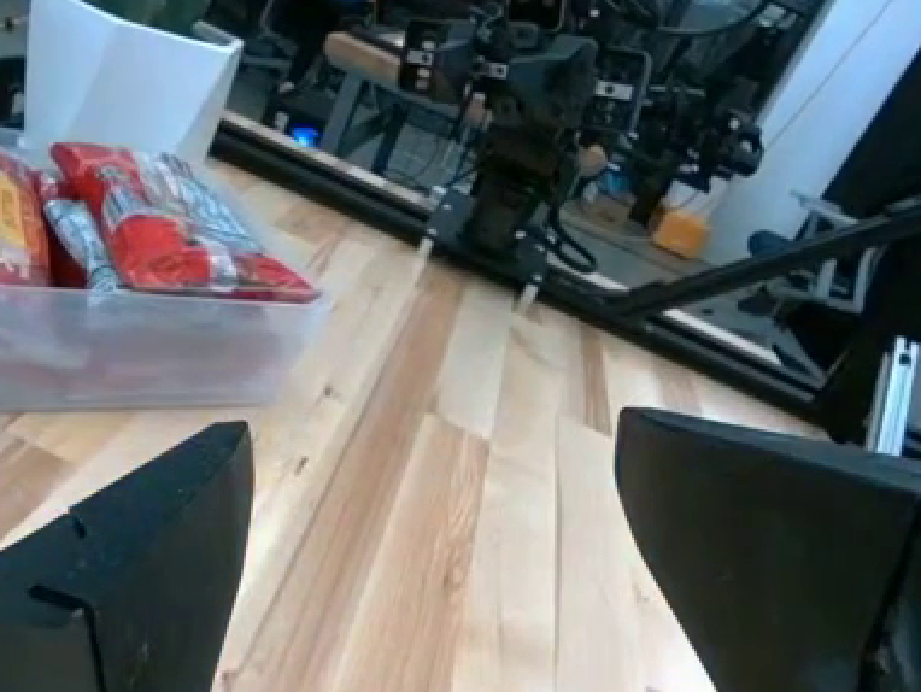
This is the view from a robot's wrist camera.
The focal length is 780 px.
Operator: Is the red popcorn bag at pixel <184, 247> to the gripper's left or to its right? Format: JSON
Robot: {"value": "left"}
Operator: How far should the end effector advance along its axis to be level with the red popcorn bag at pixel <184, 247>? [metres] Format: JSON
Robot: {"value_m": 0.262}
